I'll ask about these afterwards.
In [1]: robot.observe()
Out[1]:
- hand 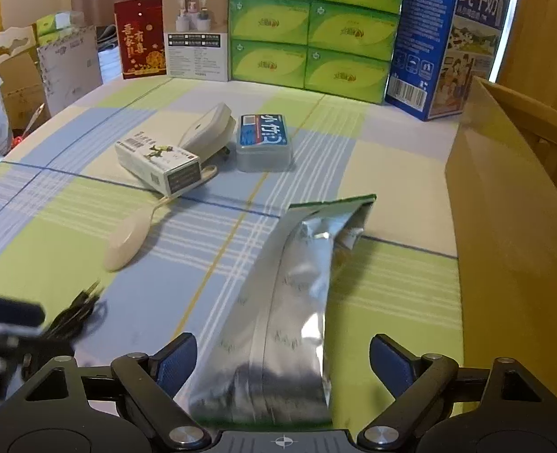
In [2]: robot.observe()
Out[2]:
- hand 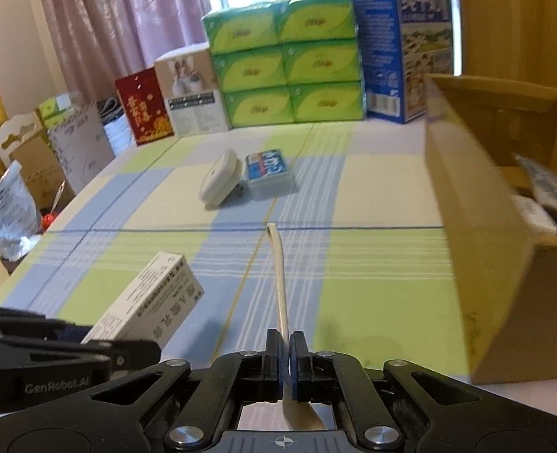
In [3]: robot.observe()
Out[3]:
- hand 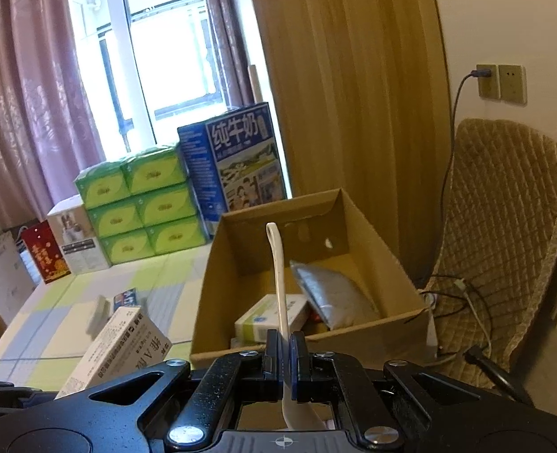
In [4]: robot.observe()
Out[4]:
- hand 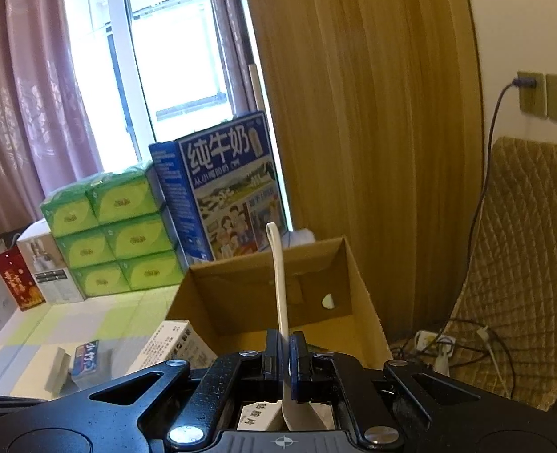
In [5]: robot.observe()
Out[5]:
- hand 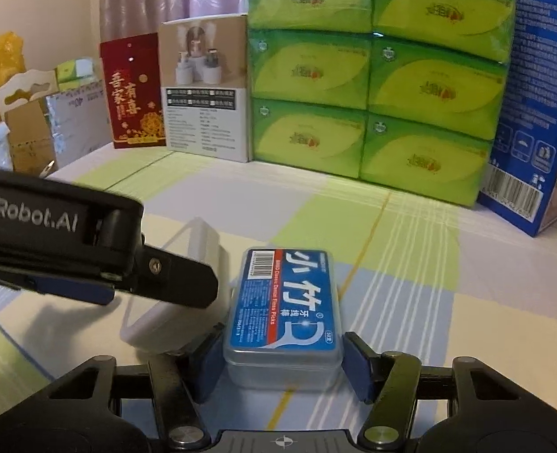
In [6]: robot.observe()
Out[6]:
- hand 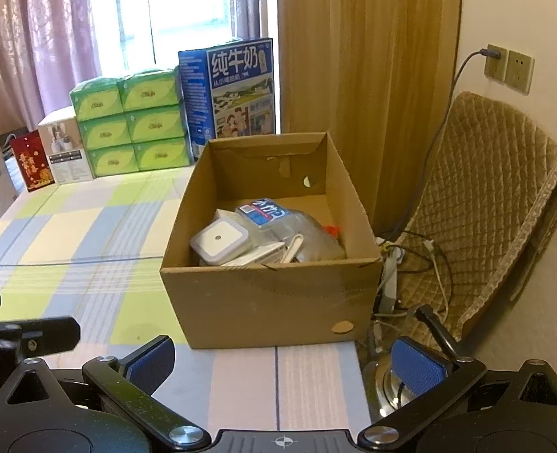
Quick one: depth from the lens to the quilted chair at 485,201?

~649 millimetres

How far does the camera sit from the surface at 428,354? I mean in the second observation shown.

~213 millimetres

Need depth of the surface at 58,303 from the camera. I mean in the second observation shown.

~332 millimetres

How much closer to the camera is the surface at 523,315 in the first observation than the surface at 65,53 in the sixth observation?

1155 millimetres

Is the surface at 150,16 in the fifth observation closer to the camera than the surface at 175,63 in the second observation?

No

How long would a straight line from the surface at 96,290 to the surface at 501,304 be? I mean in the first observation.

~280 millimetres

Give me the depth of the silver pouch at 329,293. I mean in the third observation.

~413 millimetres

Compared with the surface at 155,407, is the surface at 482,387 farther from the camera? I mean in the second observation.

Yes

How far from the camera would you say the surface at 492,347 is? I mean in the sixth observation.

~704 millimetres

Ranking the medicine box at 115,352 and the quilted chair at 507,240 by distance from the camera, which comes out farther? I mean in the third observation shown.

The quilted chair

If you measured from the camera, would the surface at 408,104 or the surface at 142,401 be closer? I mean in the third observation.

The surface at 142,401

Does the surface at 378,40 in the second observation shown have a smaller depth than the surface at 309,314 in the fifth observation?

No

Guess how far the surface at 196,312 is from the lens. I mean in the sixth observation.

~330 millimetres

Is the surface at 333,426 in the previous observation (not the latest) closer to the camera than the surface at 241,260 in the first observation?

Yes

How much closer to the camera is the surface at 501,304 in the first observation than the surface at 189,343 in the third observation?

313 millimetres

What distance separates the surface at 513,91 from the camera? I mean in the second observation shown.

~327 millimetres

